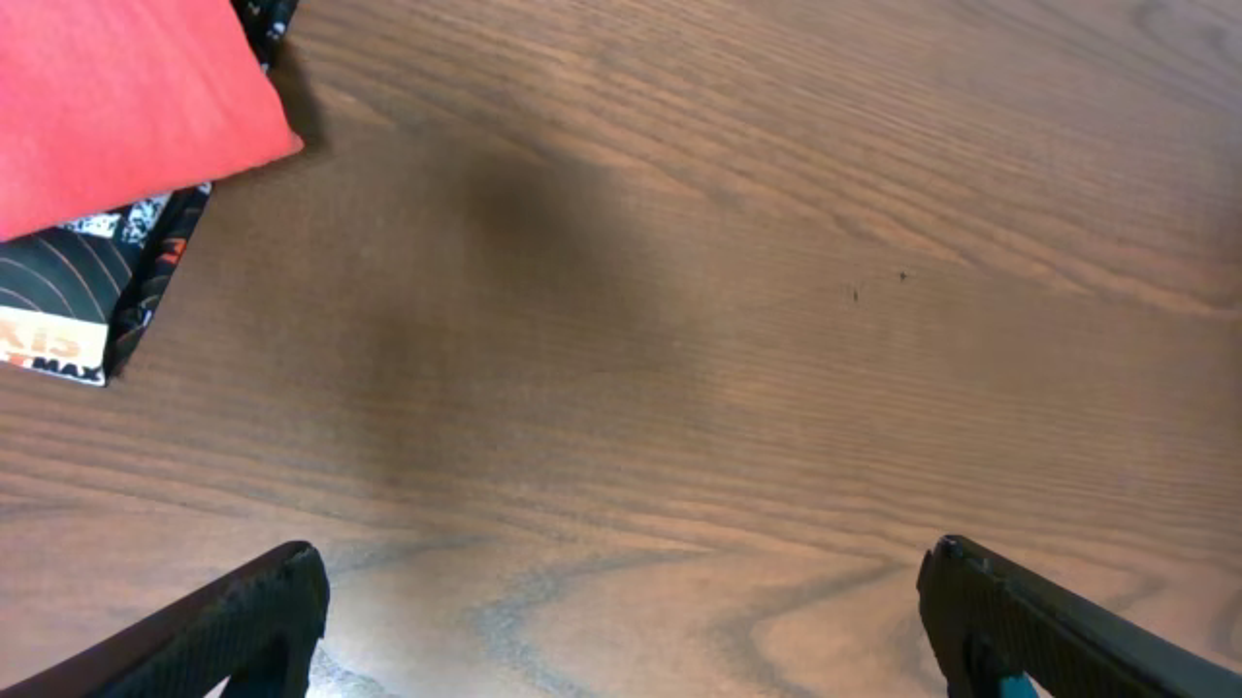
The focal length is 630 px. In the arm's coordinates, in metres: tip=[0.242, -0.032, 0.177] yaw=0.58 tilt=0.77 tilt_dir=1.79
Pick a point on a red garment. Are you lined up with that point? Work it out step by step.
Red garment: at (140, 103)
Going straight down, the gripper lands at: (478, 535)
Offset right in the picture ≈ -0.126 m
Offset up in the picture ≈ 0.139 m
Picture right, in the arm's axes = (cos(yaw), sin(yaw)) = (cos(0.58), sin(0.58)) = (0.836, 0.548)
Picture up, in the arm's axes = (-sin(yaw), cos(yaw)) = (-0.548, 0.836)
Move = offset right * picture right + offset up * picture up = -0.126 * (0.836, 0.548) + 0.139 * (-0.548, 0.836) = (-0.182, 0.047) m
New position = tip + move = (0.242, -0.032) + (-0.182, 0.047) = (0.060, 0.015) m
Length of the move = sqrt((-0.182)^2 + 0.047^2) = 0.188 m
Lined up (within 0.02 m)? 0.188 >= 0.02, so no
